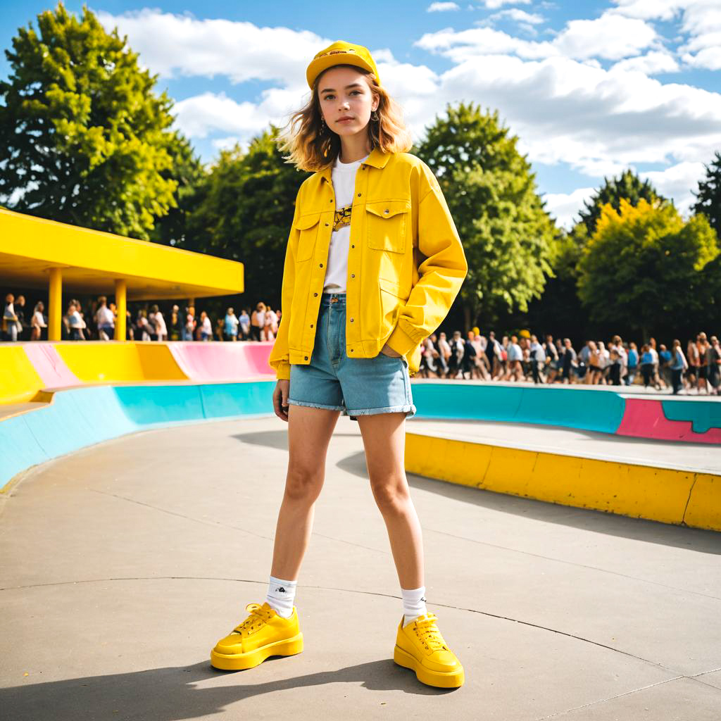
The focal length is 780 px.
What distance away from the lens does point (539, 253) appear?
41969 millimetres

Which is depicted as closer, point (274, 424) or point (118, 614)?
point (118, 614)

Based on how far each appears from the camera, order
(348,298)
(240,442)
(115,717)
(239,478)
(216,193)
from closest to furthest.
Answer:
(115,717) → (348,298) → (239,478) → (240,442) → (216,193)

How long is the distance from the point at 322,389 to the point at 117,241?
21929 millimetres

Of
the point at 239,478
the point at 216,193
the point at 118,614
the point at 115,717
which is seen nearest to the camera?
the point at 115,717

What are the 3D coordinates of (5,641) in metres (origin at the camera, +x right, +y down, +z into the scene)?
(-1.38, 1.09, 3.03)

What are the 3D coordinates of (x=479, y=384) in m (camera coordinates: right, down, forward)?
(2.72, 0.56, 17.81)

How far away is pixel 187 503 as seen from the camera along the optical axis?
6.36m

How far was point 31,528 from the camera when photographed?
17.3 ft

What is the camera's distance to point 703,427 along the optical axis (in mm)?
12867

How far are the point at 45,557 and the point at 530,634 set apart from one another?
2803mm

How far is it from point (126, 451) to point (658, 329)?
133 ft

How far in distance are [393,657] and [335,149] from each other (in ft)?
6.57

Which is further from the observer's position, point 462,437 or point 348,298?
point 462,437

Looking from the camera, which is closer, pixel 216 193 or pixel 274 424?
pixel 274 424

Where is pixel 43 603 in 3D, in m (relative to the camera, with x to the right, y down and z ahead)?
(-1.45, 1.11, 3.55)

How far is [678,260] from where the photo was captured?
43562 mm

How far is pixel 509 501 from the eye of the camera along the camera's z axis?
6.88 m

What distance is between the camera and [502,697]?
2.56 meters

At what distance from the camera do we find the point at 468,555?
4766 millimetres

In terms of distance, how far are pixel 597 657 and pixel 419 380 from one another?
54.3 feet

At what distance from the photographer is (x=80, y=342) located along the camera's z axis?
61.1 feet

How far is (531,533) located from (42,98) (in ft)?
115
